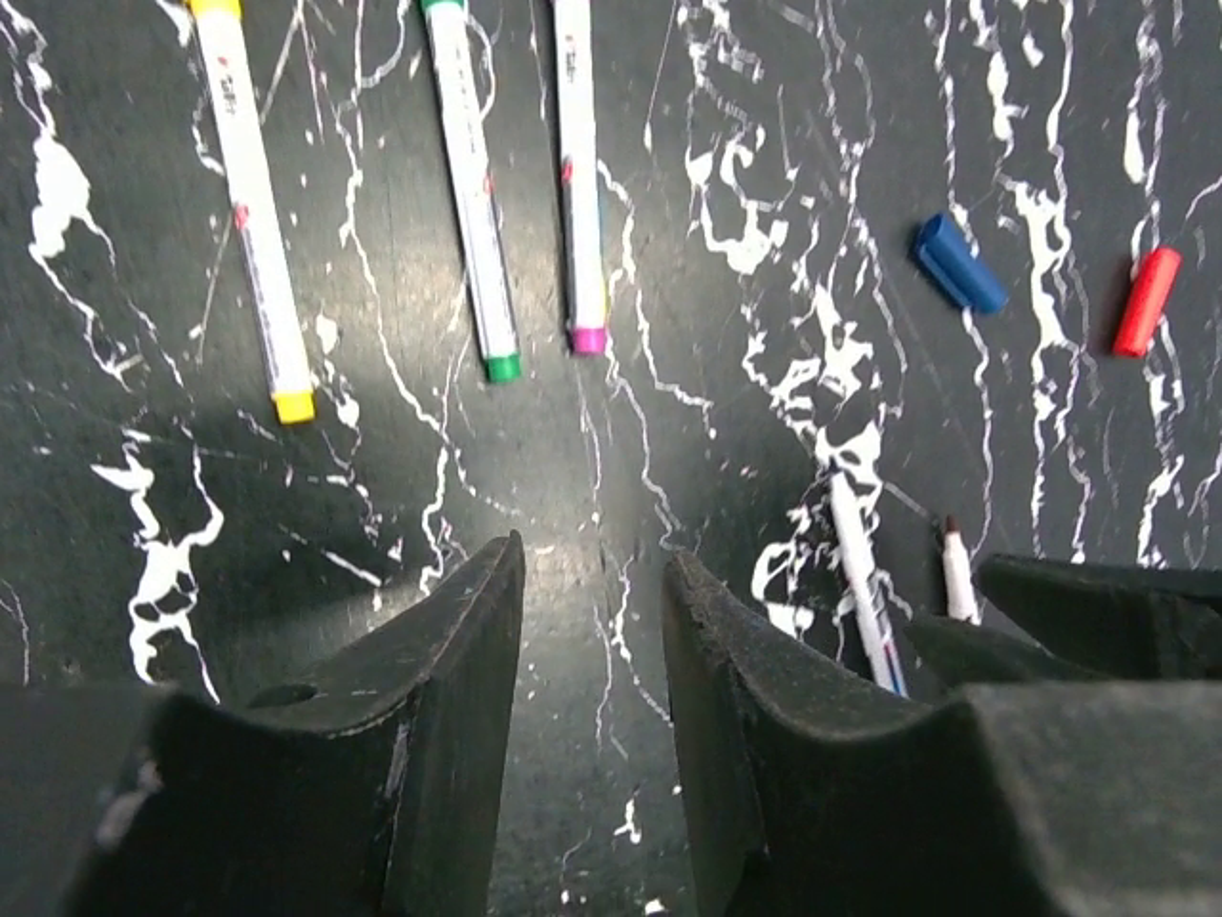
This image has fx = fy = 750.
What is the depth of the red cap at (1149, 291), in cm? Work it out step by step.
True size ≈ 4.5 cm
Endpoints: (1126, 356), (1166, 248)
Size in the image = √((1166 − 1126)² + (356 − 248)²) = 115 px
Distance = focal length × true size / size in the image = 750 × 4.5 / 115 = 29.3 cm
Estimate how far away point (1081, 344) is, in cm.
29.7
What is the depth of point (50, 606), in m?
0.188
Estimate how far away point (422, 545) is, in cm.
21.8
